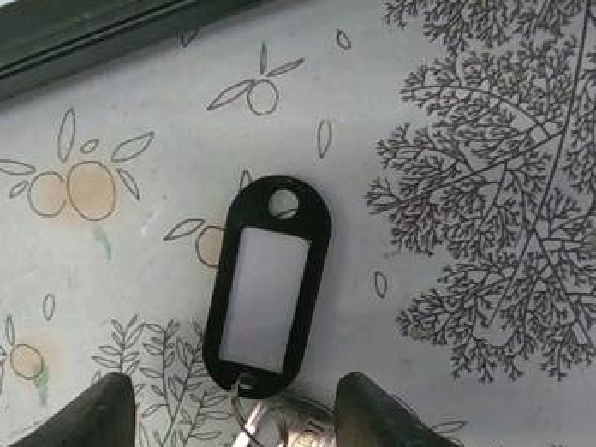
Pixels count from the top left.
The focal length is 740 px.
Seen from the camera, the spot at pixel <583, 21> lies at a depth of 15.1 cm.
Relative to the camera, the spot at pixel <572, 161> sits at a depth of 15.5 cm.
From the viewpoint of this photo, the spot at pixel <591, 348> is 16.0 cm away.
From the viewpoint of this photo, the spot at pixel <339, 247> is 15.8 cm away.
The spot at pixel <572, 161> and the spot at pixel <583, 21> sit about 2.7 cm from each other.
